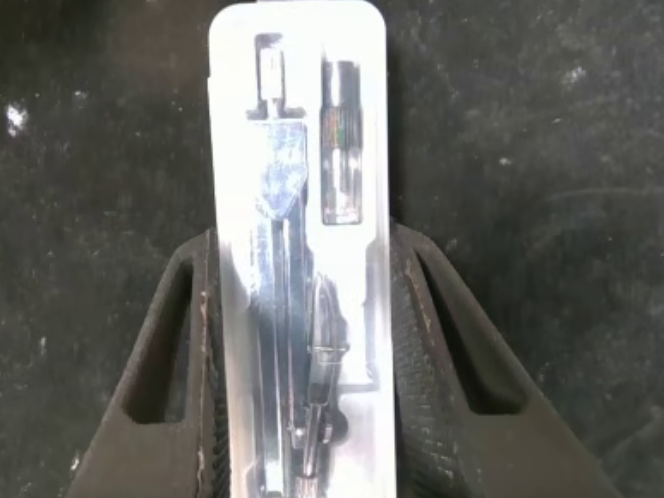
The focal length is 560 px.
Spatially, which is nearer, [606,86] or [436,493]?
[436,493]

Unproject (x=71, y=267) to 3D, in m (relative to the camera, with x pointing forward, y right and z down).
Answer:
(0.116, -0.058, 0.004)

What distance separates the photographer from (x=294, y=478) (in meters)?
0.116

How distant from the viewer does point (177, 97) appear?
0.387 ft

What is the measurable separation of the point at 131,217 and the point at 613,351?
0.113 metres

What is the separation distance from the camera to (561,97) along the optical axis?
0.428 ft

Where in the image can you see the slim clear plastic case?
[297,218]

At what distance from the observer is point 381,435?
0.391 ft

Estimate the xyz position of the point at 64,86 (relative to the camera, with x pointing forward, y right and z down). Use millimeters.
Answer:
(114, -58, -35)

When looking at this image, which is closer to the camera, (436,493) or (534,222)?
(436,493)

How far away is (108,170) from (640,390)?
13.0 centimetres

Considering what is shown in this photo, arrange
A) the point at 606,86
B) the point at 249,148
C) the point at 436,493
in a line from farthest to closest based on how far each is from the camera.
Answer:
the point at 606,86
the point at 249,148
the point at 436,493

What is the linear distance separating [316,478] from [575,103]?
99mm

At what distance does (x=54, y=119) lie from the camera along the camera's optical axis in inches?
4.48

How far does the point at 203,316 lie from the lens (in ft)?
0.307

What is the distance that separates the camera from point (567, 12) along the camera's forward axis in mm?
130

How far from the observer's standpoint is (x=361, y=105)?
0.378ft

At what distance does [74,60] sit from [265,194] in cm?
5.1
